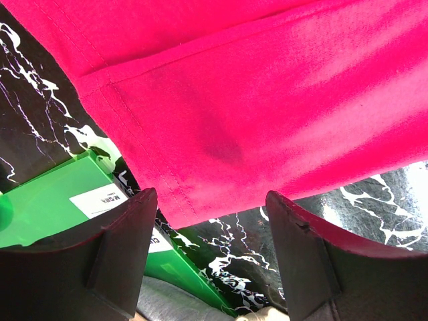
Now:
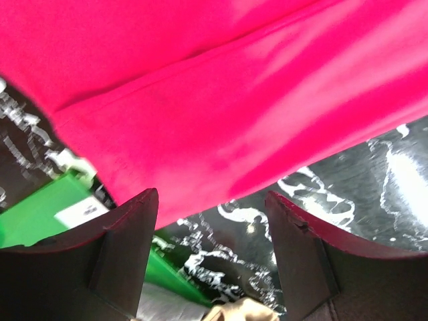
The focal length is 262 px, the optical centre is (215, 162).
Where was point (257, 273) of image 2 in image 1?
hidden
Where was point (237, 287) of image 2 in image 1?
[263, 295]
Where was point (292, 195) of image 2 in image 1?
[353, 203]
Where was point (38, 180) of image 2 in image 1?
[55, 156]
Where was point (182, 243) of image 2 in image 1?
[209, 242]
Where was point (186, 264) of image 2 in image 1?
[210, 265]
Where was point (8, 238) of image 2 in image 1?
[15, 218]
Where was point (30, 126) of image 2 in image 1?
[50, 92]
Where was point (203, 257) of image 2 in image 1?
[231, 260]
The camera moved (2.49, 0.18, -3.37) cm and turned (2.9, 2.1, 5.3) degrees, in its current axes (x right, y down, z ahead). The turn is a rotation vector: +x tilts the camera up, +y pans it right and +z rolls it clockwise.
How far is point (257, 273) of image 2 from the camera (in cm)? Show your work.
Same point in image 1: hidden, so can't triangulate
Depth ≈ 25.9 cm
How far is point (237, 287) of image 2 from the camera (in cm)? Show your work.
Same point in image 1: (263, 295)
Lens distortion: small
With the camera's turn undone = (263, 295) rotated by (-2.9, -2.1, -5.3) degrees = (267, 306)
Shift in x = 267 - 237 = 30 px
Pixels from centre = 267 - 215 = 52 px
Depth = (focal length * move right - pixels from centre * move ahead) / shift = (262 * 2.49 - 52 * (-3.37)) / 30 = (652.38 - (-175.24)) / 30 = 827.62 / 30 = 27.6 cm
